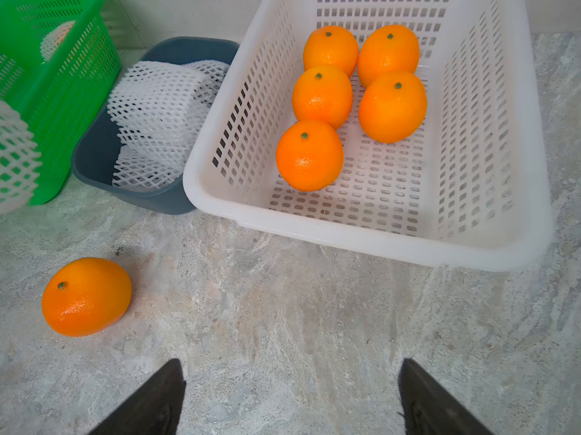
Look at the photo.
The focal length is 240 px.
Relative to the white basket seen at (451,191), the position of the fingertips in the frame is lower.
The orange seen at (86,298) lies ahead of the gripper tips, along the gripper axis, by 12.3 centimeters.
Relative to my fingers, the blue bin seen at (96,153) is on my left.
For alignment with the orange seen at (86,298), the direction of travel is left.
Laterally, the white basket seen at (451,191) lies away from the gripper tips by 16.5 centimeters to the right.
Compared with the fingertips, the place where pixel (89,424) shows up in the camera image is lower.
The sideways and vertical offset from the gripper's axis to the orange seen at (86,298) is 19.8 centimeters to the left and 7.4 centimeters down.
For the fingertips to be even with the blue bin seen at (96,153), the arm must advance 25.8 centimeters.
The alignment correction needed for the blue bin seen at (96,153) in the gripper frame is 24.8 centimeters to the left and 3.1 centimeters up.
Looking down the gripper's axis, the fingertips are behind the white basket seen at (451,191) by 17.7 centimeters.
